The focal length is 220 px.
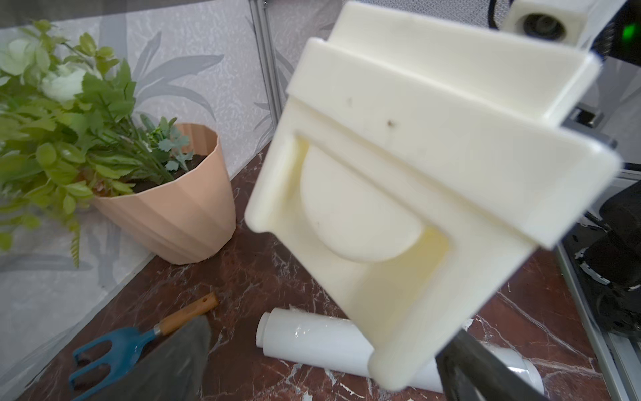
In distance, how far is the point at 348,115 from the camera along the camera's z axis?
0.072 meters

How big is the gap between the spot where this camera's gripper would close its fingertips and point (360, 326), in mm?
22

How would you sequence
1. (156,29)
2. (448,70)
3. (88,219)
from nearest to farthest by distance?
(448,70), (88,219), (156,29)

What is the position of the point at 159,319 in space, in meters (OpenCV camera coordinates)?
(-0.255, 0.179, 0.358)

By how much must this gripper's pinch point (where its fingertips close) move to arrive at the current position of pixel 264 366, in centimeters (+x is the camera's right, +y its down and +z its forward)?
(-7.5, 16.3, 21.1)

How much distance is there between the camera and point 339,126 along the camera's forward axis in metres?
0.075

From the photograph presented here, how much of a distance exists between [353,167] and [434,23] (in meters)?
0.044

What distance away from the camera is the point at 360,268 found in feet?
0.274

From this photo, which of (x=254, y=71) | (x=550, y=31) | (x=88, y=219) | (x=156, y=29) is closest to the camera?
(x=550, y=31)

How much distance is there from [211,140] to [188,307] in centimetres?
26.8

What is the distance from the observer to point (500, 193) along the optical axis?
0.051 metres

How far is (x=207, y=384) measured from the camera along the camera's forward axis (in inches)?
11.62

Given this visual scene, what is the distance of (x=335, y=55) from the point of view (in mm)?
75

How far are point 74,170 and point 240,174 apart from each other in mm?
391

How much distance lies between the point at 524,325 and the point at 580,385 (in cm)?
6.9

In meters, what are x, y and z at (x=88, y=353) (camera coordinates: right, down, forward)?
(-0.328, 0.206, 0.319)

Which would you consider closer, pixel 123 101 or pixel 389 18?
pixel 389 18

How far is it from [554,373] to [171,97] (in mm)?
742

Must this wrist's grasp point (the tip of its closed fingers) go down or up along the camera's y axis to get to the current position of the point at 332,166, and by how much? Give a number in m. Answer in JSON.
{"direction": "up", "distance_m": 0.061}

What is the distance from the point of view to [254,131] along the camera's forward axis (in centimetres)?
71.7

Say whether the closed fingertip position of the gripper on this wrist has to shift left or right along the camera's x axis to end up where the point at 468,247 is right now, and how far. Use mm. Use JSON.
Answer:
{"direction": "right", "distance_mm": 37}

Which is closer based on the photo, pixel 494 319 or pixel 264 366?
pixel 264 366

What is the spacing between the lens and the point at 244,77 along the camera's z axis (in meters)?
0.633

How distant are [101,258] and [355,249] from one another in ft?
1.704

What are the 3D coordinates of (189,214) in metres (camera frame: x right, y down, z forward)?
(-0.197, 0.022, 0.342)

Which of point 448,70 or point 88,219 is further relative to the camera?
point 88,219

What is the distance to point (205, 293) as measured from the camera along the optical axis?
38.5 centimetres
